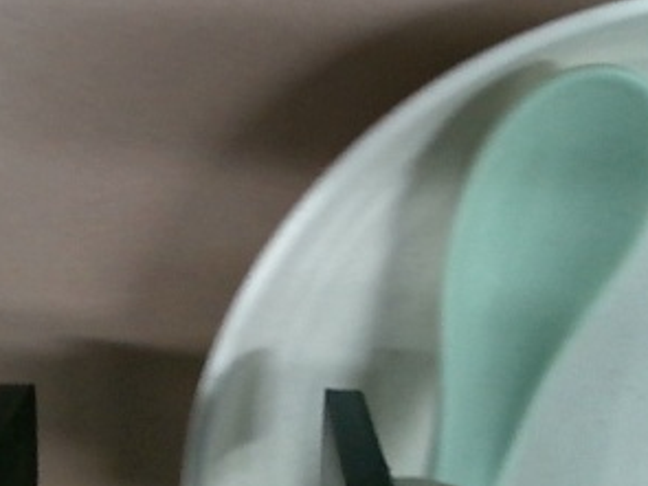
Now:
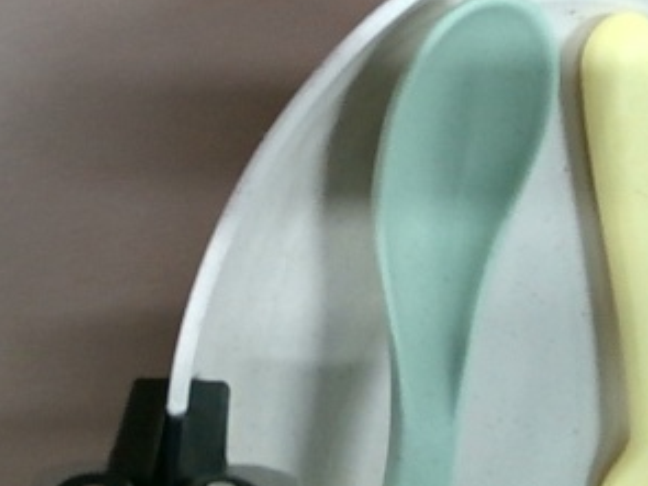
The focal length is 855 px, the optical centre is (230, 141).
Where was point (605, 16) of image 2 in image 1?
moved
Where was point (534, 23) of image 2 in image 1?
moved
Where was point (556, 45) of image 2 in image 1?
moved
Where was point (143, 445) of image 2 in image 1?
on the gripper
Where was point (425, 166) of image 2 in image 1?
moved
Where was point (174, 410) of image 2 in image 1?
on the gripper
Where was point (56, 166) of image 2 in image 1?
out of view
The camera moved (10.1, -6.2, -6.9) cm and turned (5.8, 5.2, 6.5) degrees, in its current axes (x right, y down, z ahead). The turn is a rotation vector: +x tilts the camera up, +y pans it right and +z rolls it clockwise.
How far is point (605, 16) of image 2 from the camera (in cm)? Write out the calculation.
Match in image 1: it moved, so can't triangulate
Depth ≈ 19.1 cm
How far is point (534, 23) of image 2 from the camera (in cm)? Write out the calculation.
Match in image 1: it moved, so can't triangulate
Depth ≈ 18.2 cm
